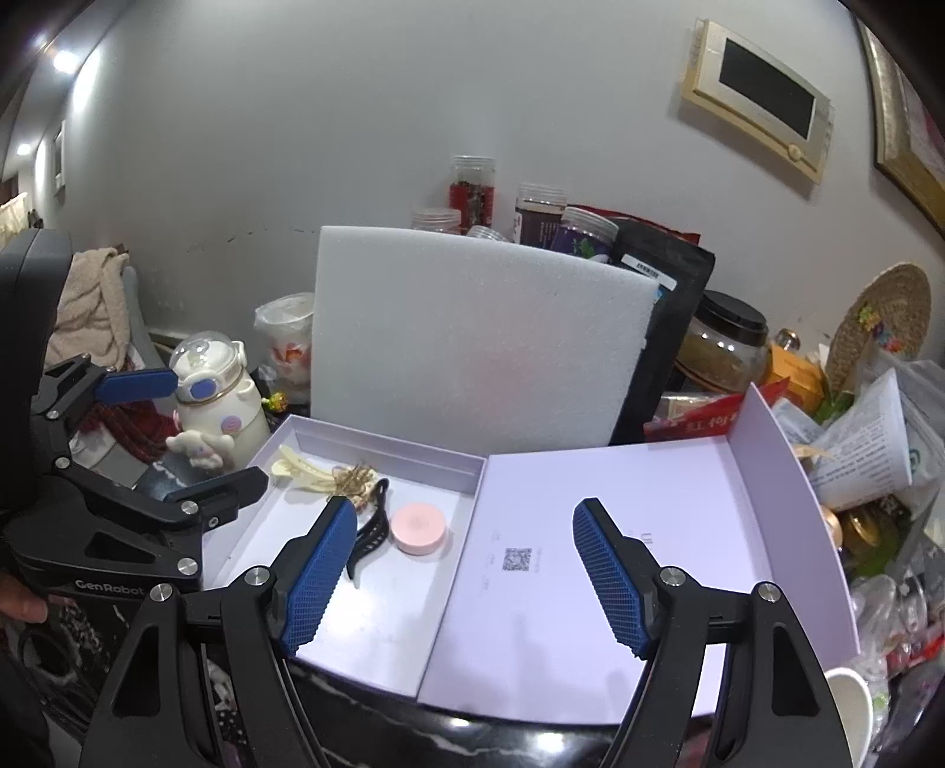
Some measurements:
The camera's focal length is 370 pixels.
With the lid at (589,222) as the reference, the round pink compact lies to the left in the picture.
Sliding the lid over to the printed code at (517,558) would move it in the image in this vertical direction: down.
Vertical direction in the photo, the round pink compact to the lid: up.
